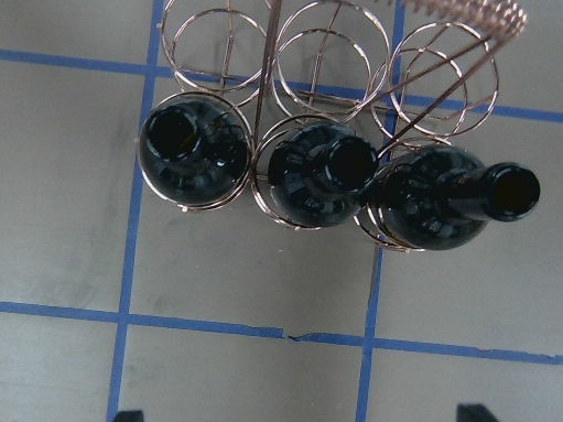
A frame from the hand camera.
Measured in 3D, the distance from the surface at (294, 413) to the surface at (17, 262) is 30 cm.
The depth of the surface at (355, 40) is 50 cm.
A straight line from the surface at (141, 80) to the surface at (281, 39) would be 14 cm long.
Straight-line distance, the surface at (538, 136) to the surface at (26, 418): 57 cm.
